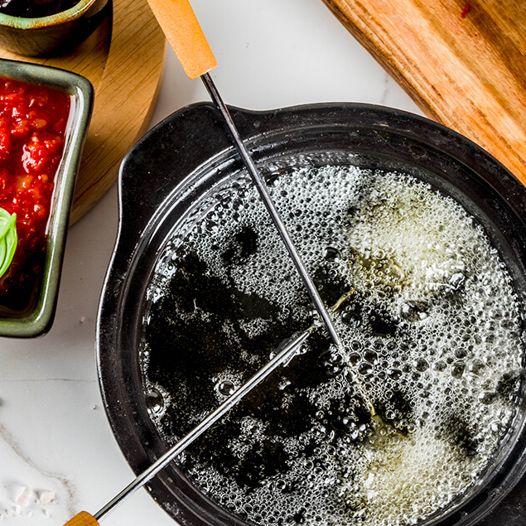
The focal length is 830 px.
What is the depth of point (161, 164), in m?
0.312
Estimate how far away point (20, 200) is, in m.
0.315
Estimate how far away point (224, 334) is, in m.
0.328
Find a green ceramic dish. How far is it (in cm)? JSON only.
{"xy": [60, 192], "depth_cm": 30.9}
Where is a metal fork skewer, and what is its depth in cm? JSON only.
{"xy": [282, 233], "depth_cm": 30.2}
